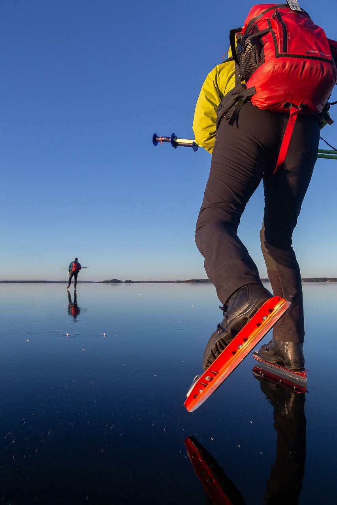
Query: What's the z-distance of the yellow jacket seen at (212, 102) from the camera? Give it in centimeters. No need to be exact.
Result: ~142 cm
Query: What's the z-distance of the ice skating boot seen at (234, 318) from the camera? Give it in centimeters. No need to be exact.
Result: ~95 cm
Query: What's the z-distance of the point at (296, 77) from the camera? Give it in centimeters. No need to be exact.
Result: ~113 cm
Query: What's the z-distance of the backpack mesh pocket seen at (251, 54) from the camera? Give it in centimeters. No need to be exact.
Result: ~120 cm
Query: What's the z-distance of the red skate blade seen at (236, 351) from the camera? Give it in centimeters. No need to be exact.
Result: ~95 cm
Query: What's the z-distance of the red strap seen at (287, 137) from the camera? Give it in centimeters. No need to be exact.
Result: ~121 cm
